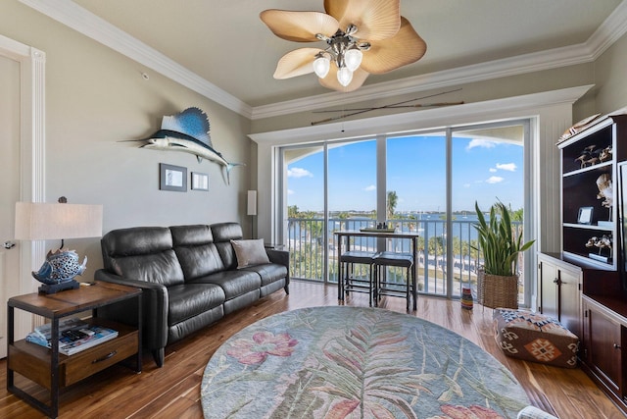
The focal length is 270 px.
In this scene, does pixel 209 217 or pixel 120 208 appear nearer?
pixel 120 208

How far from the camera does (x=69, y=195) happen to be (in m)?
2.36

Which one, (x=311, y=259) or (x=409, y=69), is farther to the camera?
(x=311, y=259)

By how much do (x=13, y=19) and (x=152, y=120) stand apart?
122 cm

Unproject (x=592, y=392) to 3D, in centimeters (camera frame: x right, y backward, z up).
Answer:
(182, -174, -119)

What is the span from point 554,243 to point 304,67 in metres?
3.25

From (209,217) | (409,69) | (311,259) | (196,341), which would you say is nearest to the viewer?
(196,341)

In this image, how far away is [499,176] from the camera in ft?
11.1

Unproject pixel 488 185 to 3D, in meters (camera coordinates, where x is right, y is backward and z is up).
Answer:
(2.25, -3.43, 0.30)

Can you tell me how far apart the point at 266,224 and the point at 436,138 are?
292cm

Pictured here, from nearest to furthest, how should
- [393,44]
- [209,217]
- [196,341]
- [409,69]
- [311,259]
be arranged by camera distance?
[393,44], [196,341], [409,69], [209,217], [311,259]

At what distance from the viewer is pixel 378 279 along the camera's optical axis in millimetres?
3496

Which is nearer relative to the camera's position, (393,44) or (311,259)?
(393,44)

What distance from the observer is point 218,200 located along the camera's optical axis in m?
4.11

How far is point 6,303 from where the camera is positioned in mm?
2068

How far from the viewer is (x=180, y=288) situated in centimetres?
249

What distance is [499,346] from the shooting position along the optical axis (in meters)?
2.28

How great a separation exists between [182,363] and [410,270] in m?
2.75

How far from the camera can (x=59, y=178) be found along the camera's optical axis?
230cm

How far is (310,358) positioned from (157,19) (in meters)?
3.30

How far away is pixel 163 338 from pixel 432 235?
11.1ft

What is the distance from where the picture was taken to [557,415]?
1544 mm

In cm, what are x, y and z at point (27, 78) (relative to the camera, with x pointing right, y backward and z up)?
(-227, -212, 104)
